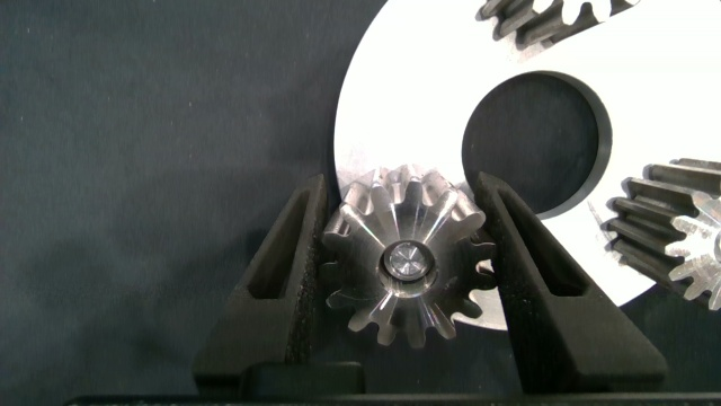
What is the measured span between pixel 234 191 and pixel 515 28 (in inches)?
4.24

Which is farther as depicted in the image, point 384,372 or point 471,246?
point 384,372

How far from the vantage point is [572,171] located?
0.13 meters

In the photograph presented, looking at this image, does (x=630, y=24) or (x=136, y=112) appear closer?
(x=630, y=24)

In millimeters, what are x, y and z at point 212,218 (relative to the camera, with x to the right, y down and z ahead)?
(-58, 6, 139)

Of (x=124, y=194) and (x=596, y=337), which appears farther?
(x=124, y=194)

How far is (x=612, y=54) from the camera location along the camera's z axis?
0.11 meters

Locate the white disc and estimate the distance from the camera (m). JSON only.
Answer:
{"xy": [428, 90], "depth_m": 0.117}

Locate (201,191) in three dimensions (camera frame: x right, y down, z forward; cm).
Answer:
(-6.2, -0.5, 13.7)

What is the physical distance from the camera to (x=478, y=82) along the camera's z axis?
11.7cm

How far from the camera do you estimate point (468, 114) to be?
0.391 feet

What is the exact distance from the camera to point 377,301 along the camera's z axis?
0.10m

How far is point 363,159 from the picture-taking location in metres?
0.12

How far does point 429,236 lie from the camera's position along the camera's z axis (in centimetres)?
9.7

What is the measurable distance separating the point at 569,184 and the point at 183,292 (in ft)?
0.50

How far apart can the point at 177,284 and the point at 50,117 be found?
7.6 centimetres

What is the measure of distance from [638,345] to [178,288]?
14.8cm

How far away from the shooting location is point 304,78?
0.13 meters
